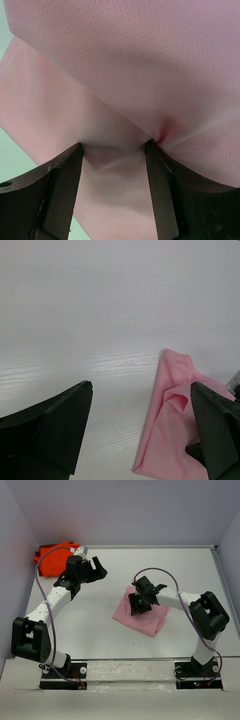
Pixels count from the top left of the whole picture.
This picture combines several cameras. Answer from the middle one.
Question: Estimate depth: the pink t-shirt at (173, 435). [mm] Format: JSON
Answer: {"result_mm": 363}

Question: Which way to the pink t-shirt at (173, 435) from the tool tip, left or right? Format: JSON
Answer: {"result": "right"}

